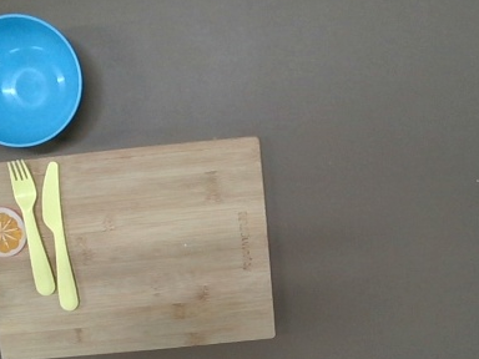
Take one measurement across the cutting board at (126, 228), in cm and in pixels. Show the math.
Physical size ~ 23.7 cm
Endpoints: (119, 150), (138, 350)
Apparent size = sqrt((138 - 119)**2 + (350 - 150)**2) = 201 px
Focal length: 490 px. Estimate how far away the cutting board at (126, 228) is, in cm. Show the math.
Distance from the camera = focal length * physical size / apparent size = 490 * 23.7 / 201 = 57.8 cm
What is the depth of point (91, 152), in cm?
55.5
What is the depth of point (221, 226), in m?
0.556
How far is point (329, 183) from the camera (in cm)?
56.2
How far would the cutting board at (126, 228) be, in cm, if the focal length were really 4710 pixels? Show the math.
Distance from the camera = focal length * physical size / apparent size = 4710 * 23.7 / 201 = 555.4 cm
